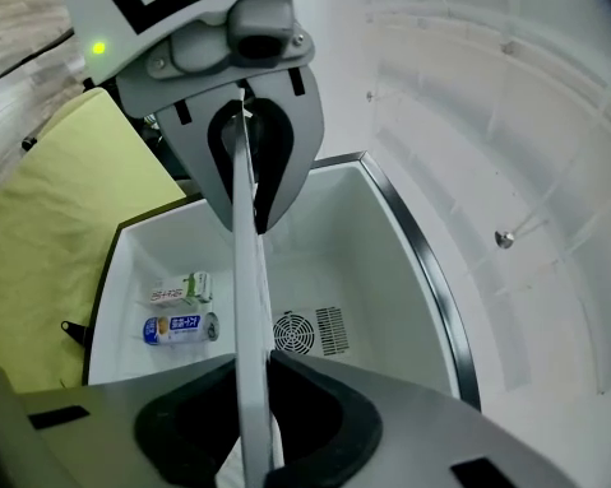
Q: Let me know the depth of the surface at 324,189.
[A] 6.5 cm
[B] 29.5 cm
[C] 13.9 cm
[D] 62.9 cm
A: B
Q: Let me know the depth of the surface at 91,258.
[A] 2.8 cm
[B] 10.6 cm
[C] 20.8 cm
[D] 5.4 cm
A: C
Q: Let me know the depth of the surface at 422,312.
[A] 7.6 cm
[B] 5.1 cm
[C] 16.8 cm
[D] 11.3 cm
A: C
